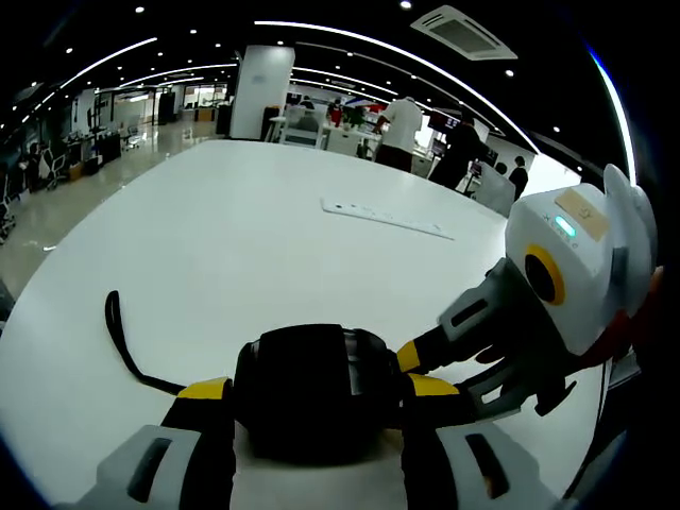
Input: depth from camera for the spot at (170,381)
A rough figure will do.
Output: It's roughly 12 cm from the lens.
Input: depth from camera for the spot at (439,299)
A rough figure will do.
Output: It's roughly 26 cm from the lens.
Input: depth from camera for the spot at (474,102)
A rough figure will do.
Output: It's roughly 367 cm from the lens.
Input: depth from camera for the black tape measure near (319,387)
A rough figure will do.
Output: It's roughly 7 cm from the lens.
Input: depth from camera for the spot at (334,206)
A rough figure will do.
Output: It's roughly 39 cm from the lens.
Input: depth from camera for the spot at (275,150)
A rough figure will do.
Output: It's roughly 65 cm from the lens.
